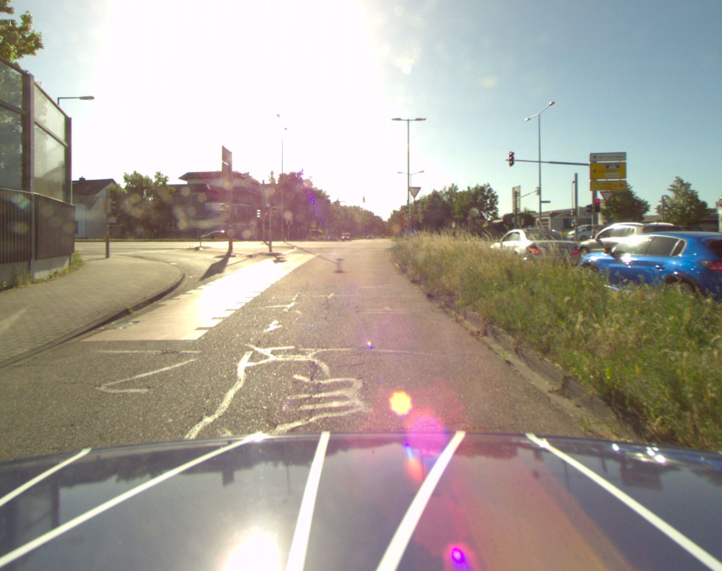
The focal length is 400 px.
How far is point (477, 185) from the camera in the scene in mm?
78412

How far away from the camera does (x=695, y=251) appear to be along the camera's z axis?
711cm

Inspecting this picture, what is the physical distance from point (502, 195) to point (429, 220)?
14963mm

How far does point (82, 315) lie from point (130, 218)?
56400 mm

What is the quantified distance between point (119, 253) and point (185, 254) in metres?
4.58

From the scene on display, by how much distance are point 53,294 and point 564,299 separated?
10.8 meters

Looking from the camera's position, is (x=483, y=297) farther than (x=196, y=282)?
No

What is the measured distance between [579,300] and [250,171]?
28667mm

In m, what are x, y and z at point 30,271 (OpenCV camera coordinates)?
(-8.64, -0.33, 9.72)

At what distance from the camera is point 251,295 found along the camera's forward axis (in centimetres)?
986

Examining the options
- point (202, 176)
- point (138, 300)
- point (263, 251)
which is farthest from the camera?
point (202, 176)

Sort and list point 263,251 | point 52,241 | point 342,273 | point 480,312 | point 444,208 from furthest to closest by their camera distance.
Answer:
point 444,208 > point 263,251 > point 342,273 > point 52,241 > point 480,312

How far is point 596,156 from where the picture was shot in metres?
24.2

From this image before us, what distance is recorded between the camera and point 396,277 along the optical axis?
1318 cm

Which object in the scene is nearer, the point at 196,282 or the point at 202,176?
the point at 196,282

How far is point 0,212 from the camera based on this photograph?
27.3ft

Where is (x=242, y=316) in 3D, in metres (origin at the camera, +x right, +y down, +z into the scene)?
(-2.33, 0.58, 7.68)

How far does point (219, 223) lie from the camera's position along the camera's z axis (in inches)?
2449

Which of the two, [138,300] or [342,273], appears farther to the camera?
[342,273]

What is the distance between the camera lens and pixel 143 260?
19.3m

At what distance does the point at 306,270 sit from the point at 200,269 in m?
4.77

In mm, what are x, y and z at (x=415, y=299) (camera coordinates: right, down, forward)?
(1219, 283, 9490)

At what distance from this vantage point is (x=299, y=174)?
229ft
